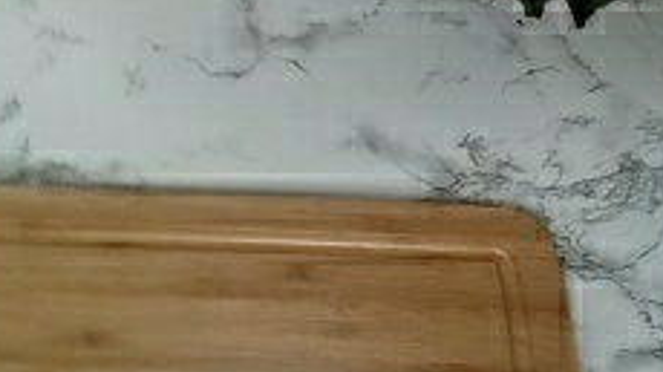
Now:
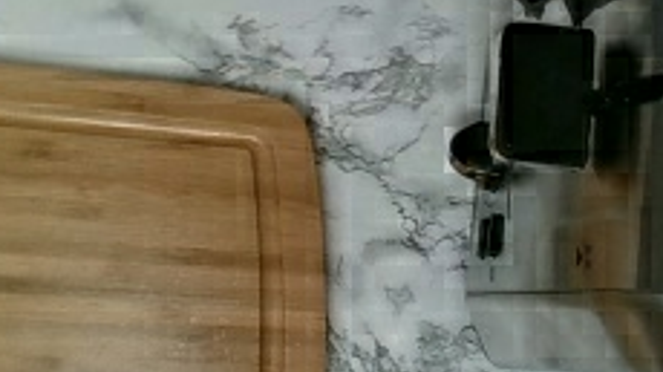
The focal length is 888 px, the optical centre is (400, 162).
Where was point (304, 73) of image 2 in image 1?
[535, 185]
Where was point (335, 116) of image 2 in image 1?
[570, 226]
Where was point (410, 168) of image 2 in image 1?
[653, 274]
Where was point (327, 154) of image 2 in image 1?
[566, 263]
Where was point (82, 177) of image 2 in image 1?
[337, 298]
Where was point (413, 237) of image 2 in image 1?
out of view
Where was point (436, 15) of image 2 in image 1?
[661, 118]
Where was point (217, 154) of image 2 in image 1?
[463, 269]
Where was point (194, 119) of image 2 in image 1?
[438, 236]
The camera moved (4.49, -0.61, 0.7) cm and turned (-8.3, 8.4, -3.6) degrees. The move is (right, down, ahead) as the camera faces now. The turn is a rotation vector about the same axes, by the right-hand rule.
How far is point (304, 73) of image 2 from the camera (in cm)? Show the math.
In image 1: (535, 185)
Lens distortion: small
With the camera's turn undone = (535, 185) rotated by (8.3, -8.4, 3.6) degrees = (406, 61)
Disparity in x = 406 - 304 = 102 px
Pixels from centre = 406 - 400 = 6 px
Depth = (focal length * move right - pixels from centre * move ahead) / disparity = (888 * 4.49 - 6 * 0.7) / 102 = (3987.12 - 4.2) / 102 = 3982.92 / 102 = 39.0 cm
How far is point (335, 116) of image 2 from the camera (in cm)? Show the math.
In image 1: (570, 226)
Lens distortion: small
With the camera's turn undone = (570, 226) rotated by (8.3, -8.4, 3.6) degrees = (437, 103)
Disparity in x = 437 - 335 = 102 px
Pixels from centre = 437 - 400 = 37 px
Depth = (focal length * move right - pixels from centre * move ahead) / disparity = (888 * 4.49 - 37 * 0.7) / 102 = (3987.12 - 25.9) / 102 = 3961.22 / 102 = 38.8 cm
